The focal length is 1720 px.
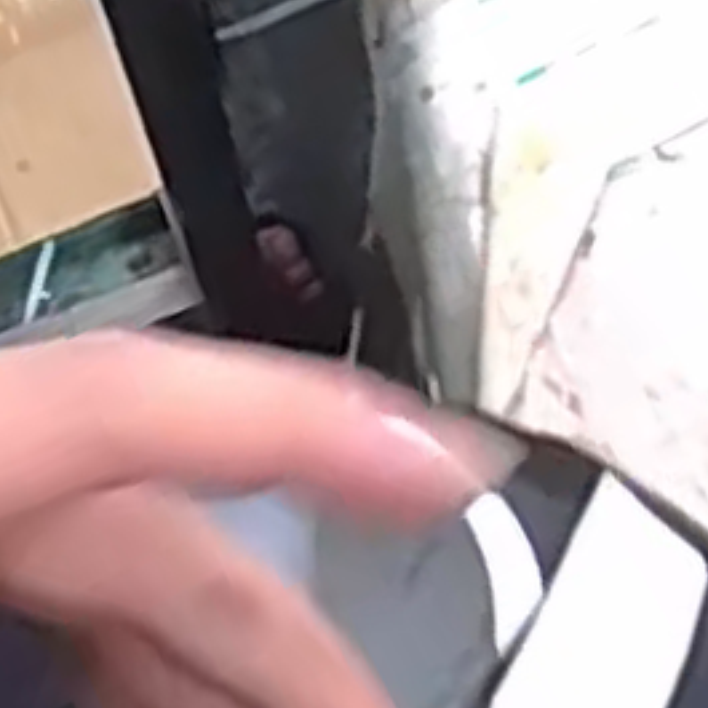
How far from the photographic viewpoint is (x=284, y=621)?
0.743 ft

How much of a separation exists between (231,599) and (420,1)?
382mm

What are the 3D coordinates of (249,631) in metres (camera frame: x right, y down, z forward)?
(-0.013, 0.036, 0.227)

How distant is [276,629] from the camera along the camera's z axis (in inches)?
8.93

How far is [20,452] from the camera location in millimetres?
200

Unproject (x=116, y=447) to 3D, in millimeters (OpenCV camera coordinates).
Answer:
(-27, 11, 202)

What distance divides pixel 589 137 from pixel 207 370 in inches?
13.79

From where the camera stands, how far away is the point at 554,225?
1.696 ft

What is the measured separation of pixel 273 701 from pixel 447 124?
34.6 centimetres

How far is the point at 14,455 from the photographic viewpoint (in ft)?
0.66

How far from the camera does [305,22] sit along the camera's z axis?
4.654 feet

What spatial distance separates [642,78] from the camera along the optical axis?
1.790 feet

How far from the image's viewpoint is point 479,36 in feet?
1.84

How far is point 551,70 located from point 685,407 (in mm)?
121

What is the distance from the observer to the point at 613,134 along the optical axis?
537 mm

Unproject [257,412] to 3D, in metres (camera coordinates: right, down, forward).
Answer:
(-0.011, 0.007, 0.203)
